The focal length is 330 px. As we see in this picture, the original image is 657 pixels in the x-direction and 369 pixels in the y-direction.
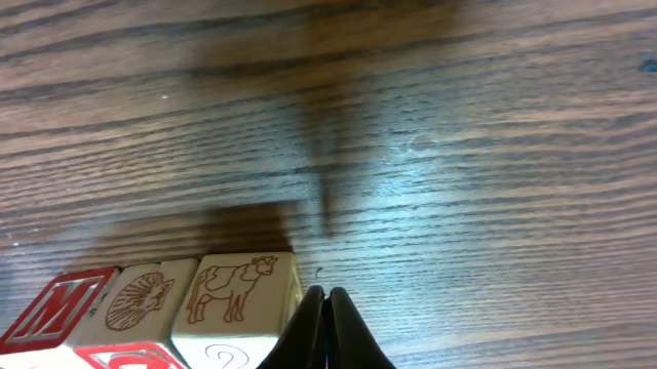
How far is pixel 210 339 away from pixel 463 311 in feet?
0.296

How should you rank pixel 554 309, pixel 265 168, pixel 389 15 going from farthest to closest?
1. pixel 554 309
2. pixel 265 168
3. pixel 389 15

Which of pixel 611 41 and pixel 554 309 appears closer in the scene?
pixel 611 41

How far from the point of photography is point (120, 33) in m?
0.071

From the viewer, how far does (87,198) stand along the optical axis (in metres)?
0.100

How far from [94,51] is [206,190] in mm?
42

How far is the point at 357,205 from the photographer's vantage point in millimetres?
96

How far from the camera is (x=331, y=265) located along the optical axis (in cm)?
11.3

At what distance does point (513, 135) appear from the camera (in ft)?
0.264

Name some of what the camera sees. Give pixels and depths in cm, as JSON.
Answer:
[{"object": "cow block", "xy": [237, 292], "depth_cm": 9.7}, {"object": "lion block", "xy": [139, 298], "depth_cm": 10.4}]

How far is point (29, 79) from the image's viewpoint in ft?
0.258

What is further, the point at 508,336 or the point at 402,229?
the point at 508,336

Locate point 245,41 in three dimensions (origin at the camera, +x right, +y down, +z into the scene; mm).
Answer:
(-17, -30, 71)

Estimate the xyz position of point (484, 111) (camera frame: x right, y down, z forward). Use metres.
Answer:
(0.037, -0.017, 0.077)

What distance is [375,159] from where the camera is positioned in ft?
0.285

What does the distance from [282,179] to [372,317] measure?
7.1 cm

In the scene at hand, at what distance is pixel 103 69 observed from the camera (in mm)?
76

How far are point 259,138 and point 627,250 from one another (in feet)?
0.378
